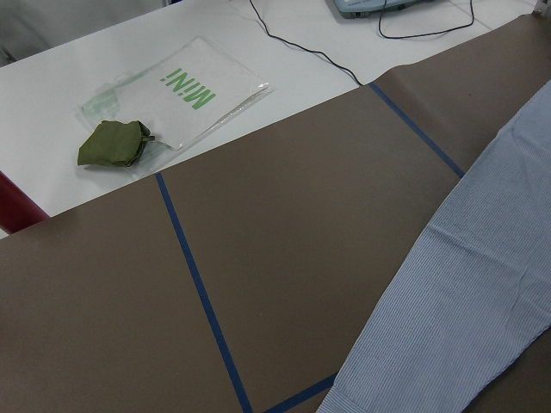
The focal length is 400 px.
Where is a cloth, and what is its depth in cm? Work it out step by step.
Pixel: (115, 144)
Edges: (85, 142), (144, 144)
Span in the image = √((144 - 85)² + (144 - 142)²) = 59 px
Actual span ≈ 12.2 cm
Depth = focal length × actual span / span in the image = 400 × 12.2 / 59 = 82.7 cm
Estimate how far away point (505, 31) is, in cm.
74.3
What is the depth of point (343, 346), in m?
0.47
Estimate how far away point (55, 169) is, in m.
0.82
